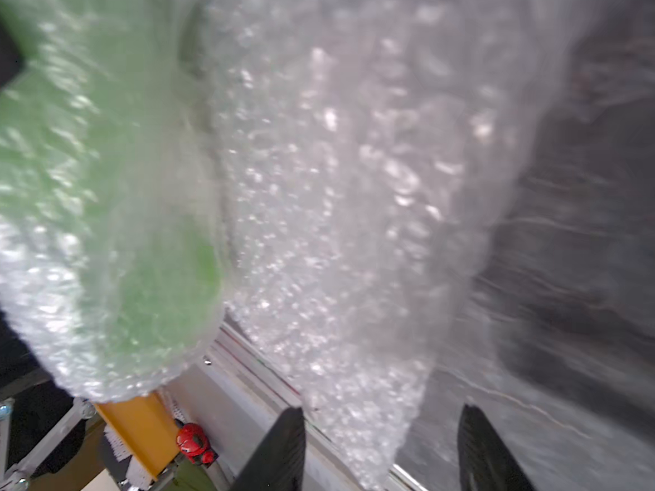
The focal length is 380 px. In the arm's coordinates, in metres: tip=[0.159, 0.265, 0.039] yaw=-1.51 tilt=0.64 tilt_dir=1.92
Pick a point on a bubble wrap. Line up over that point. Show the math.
Bubble wrap: at (61, 191)
Spot straight below the gripper: (437, 347)
Offset right in the picture ≈ -0.087 m
Offset up in the picture ≈ 0.045 m
Picture right, in the arm's axes = (cos(yaw), sin(yaw)) = (cos(-1.51), sin(-1.51)) = (0.061, -0.998)
Picture up, in the arm's axes = (-sin(yaw), cos(yaw)) = (0.998, 0.061)
Move = offset right × picture right + offset up × picture up = -0.087 × (0.061, -0.998) + 0.045 × (0.998, 0.061) = (0.040, 0.090) m
Goal = tip + move = (0.159, 0.265) + (0.040, 0.090) = (0.199, 0.355) m
Distance to move = √(0.040² + 0.090²) = 0.098 m
Lined up before moving (within 0.02 m)? 0.098 ≥ 0.02, so no
